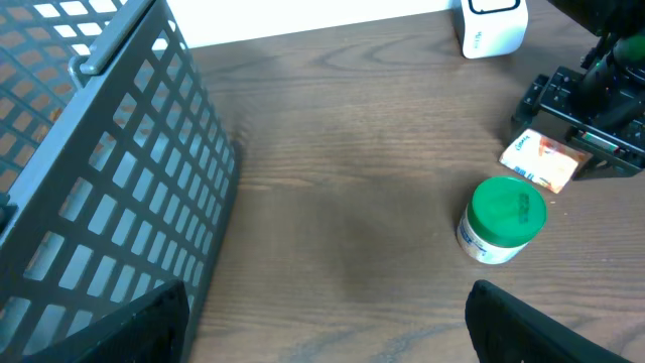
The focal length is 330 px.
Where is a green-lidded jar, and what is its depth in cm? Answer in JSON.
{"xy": [502, 222], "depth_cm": 29.6}
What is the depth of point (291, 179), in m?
0.461
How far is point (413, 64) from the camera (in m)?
0.533
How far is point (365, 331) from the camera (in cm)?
35.1
